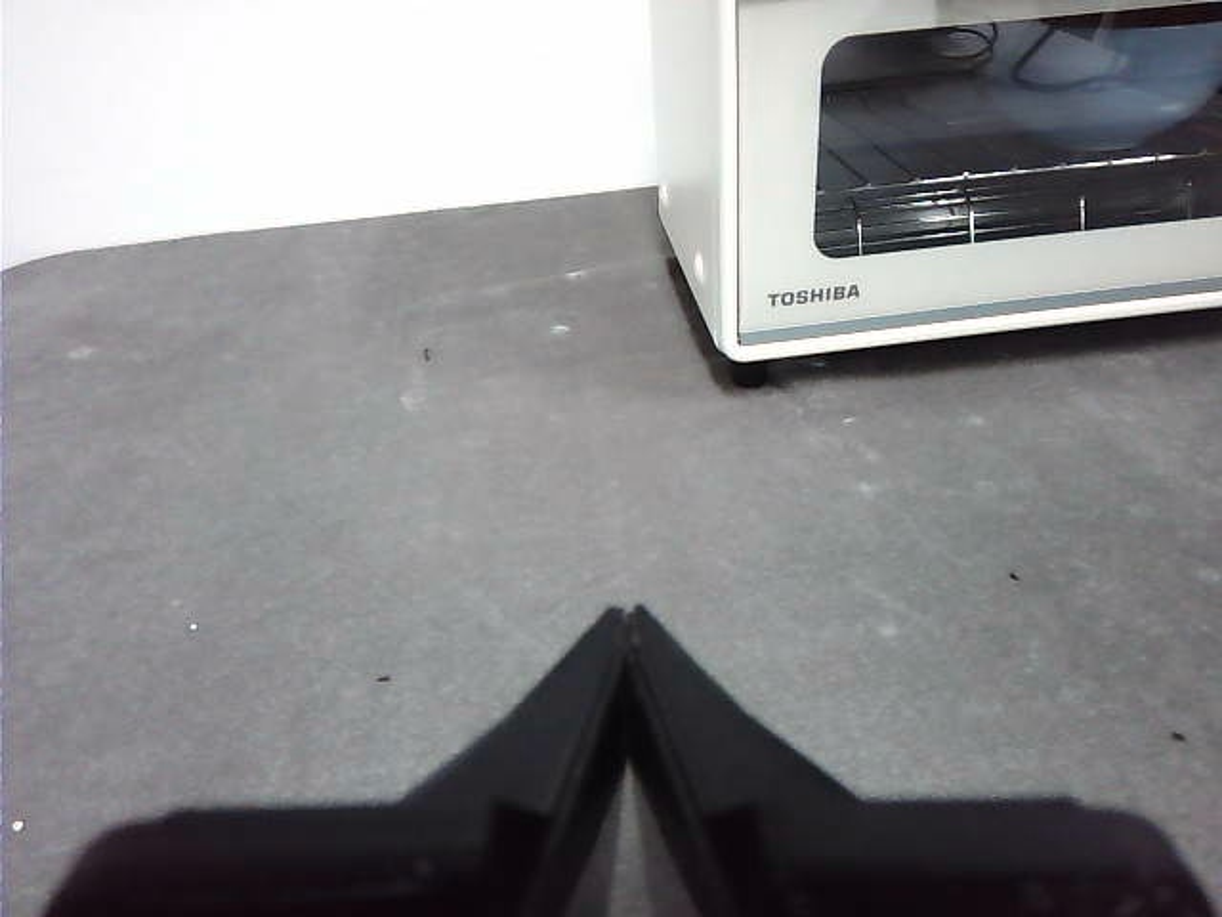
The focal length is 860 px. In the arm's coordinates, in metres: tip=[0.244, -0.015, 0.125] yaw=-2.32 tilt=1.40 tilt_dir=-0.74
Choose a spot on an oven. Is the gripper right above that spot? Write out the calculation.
Oven: pixel (938, 174)
Where the gripper would land: below the picture
Offset right in the picture ≈ 0.131 m
Offset up in the picture ≈ 0.283 m
Picture right, in the arm's axes = (cos(yaw), sin(yaw)) = (cos(-2.32), sin(-2.32)) = (-0.681, -0.732)
Picture up, in the arm's axes = (-sin(yaw), cos(yaw)) = (0.732, -0.681)
Move = offset right × picture right + offset up × picture up = 0.131 × (-0.681, -0.732) + 0.283 × (0.732, -0.681) = (0.118, -0.289) m
Goal = tip + move = (0.244, -0.015) + (0.118, -0.289) = (0.362, -0.304) m
Distance to move = √(0.118² + (-0.289)²) = 0.312 m
Lined up (within 0.02 m)? 0.312 ≥ 0.02, so no
